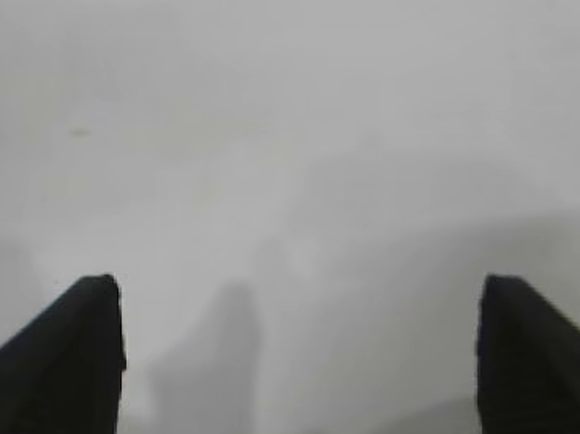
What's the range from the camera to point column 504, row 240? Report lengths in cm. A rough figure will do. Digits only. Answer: 29
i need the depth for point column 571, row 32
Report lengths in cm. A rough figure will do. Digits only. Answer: 33
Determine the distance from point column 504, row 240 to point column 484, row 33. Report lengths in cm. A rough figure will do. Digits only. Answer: 8
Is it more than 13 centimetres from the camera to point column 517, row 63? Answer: yes
